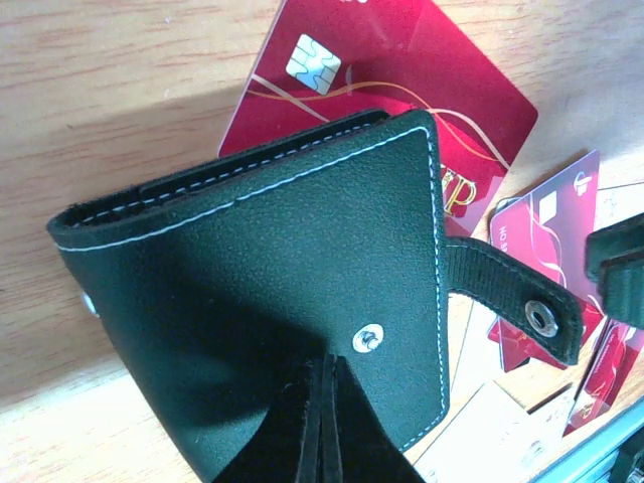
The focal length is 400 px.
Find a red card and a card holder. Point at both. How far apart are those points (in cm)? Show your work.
Red card: pixel (336, 59), depth ≈ 8.4 cm
Card holder: pixel (228, 269), depth ≈ 7.1 cm
Difference in the image plane ≈ 4.8 cm
Depth difference = 8.4 − 7.1 = 1.3 cm
Straight-line distance = √(difference in the image plane² + depth difference²) = √(4.8² + 1.3²) = 5.0 cm
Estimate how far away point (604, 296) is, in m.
0.100
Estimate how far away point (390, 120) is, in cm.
7.7
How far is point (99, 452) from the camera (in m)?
0.095
